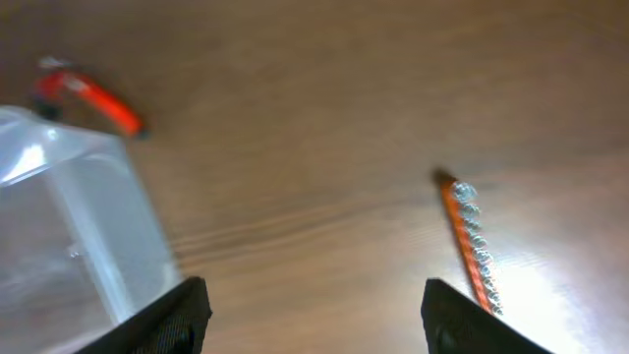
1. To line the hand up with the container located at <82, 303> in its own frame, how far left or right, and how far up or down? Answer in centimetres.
21.8 left, 16.3 down
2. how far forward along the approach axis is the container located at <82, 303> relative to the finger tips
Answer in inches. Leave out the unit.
5.8
